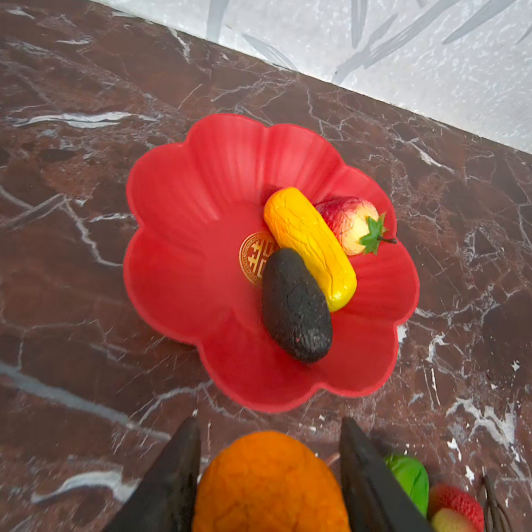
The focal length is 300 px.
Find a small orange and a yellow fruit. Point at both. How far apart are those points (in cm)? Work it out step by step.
Small orange: at (267, 486), depth ~ 7.7 cm
Yellow fruit: at (296, 224), depth ~ 27.0 cm
Offset across the image ~ 9.1 cm
Depth offset = 27.0 - 7.7 = 19.3 cm
Distance = sqrt(offset across the image**2 + depth offset**2) = sqrt(9.1**2 + 19.3**2) = 21.3 cm
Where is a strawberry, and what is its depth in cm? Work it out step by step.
Pixel: (349, 215)
Opposite edges: (340, 197), (376, 252)
Size in the image = sqrt((376 - 340)**2 + (252 - 197)**2) = 66 px
Real size ~ 6.1 cm
Depth = focal length * real size / size in the image = 300 * 6.1 / 66 = 27.7 cm
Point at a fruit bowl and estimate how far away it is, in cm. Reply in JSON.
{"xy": [201, 183], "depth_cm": 27.7}
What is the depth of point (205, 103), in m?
0.356
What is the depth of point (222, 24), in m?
0.428
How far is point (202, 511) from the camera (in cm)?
7.4
